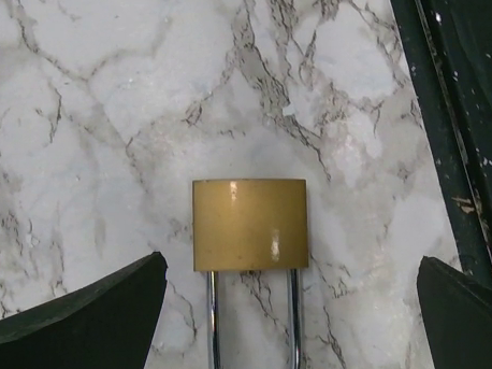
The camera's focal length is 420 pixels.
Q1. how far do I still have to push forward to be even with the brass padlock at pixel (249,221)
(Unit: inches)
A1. 1.9 in ahead.

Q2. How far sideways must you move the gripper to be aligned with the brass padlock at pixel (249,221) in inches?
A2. Probably 0.9 in left.

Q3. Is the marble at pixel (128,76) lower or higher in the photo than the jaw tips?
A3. The marble at pixel (128,76) is higher in the photo.

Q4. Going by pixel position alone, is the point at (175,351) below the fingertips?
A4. Yes.

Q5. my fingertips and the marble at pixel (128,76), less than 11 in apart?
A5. Yes.

